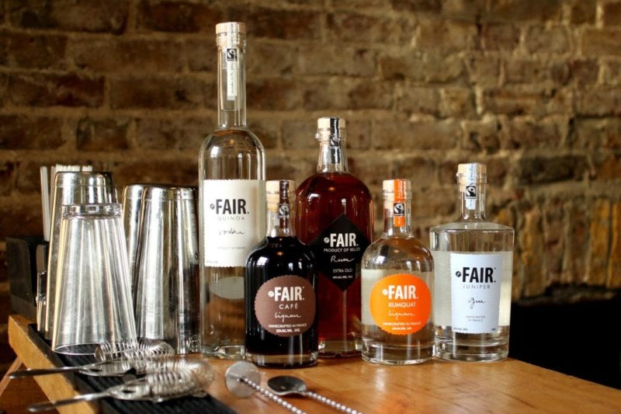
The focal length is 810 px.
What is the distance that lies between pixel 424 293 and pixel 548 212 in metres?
1.42

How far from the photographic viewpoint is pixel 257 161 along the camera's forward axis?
982 millimetres

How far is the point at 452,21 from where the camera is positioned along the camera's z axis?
2127 mm

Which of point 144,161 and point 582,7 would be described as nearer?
point 144,161

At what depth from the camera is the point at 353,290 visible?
977 mm

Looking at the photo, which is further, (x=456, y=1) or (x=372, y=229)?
(x=456, y=1)

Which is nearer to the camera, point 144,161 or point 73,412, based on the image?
point 73,412

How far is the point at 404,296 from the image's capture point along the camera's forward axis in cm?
91

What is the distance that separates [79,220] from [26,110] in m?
0.82

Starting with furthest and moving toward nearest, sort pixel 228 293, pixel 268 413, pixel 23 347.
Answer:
pixel 23 347 → pixel 228 293 → pixel 268 413

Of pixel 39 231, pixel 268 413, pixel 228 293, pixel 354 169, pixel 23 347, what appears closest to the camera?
pixel 268 413

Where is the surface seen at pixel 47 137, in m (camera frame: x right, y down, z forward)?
(-0.55, -0.14, 1.69)

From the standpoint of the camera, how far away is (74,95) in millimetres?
1712

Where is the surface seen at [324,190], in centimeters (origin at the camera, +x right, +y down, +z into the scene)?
(2, -2, 98)

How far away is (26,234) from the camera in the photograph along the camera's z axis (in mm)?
1685

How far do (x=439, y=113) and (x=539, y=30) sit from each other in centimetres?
39

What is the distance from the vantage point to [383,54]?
2.04m

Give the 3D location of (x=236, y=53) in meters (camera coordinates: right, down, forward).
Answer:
(-0.09, -0.18, 0.97)

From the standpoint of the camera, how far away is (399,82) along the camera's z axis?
2.06m

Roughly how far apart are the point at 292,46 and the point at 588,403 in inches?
51.9

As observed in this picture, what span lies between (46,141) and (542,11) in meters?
1.36

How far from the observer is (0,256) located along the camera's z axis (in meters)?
1.67

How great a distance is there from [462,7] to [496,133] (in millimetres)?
345
